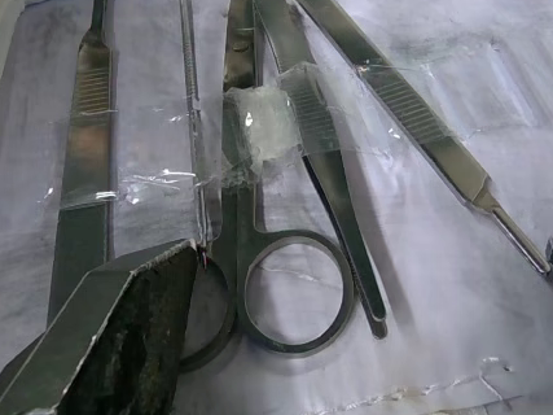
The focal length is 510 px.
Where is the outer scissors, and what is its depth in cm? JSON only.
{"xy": [242, 245], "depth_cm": 10.3}
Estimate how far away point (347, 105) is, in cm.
12.2
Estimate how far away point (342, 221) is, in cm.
10.5
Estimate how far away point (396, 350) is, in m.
0.092
